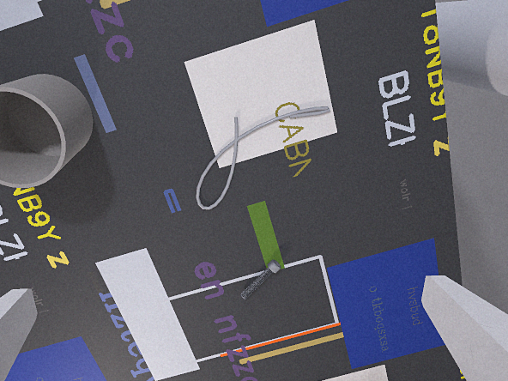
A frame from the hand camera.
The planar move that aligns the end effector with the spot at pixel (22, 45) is 0.164m to the left and 0.050m up.
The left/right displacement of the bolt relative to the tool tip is 0.028m to the right.
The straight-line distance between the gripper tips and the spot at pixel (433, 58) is 0.340m.
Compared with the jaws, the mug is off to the left.
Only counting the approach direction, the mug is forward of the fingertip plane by 0.274m.
